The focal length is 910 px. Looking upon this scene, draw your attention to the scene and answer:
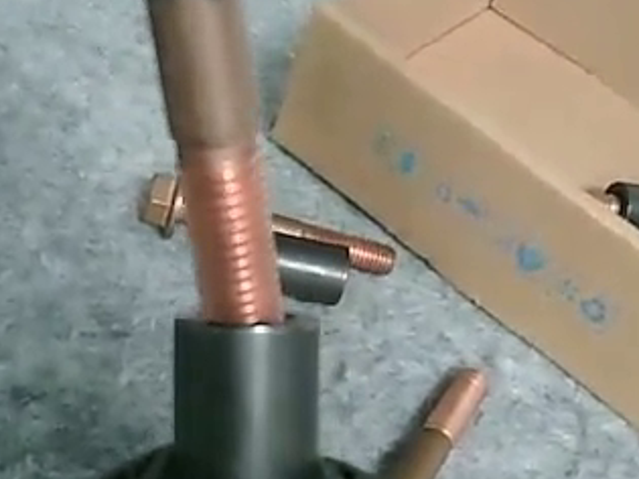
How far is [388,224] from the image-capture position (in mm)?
283

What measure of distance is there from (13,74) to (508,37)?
0.199m

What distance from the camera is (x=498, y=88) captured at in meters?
0.355

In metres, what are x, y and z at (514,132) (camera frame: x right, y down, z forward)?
(0.071, -0.038, 0.339)

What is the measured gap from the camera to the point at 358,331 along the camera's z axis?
0.256m

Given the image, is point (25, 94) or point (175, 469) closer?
point (175, 469)

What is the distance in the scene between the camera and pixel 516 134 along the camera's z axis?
1.109 ft

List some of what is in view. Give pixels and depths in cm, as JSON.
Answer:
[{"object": "black sleeve", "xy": [242, 435], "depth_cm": 10.4}]

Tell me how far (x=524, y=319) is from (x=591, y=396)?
0.096ft

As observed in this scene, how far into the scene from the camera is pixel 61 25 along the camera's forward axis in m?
0.311

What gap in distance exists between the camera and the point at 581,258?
9.66 inches

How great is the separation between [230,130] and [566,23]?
30.9 centimetres

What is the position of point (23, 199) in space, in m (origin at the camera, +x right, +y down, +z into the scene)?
(-0.082, -0.011, 0.254)

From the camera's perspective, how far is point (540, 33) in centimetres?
38.4

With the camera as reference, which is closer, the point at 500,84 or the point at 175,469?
the point at 175,469

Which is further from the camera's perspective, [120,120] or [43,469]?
[120,120]

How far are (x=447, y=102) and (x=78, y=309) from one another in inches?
4.42

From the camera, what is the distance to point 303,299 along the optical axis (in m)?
0.254
